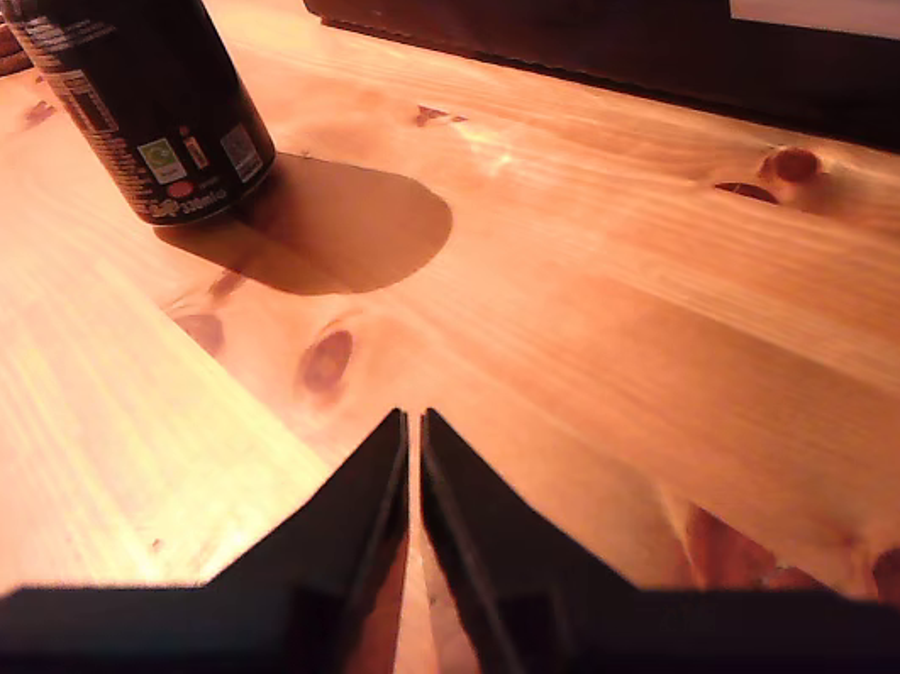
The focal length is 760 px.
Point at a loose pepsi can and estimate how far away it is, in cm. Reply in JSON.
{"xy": [136, 63], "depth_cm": 26.6}
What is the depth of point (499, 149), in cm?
28.7
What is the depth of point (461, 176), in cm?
28.1
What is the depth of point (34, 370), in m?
0.274
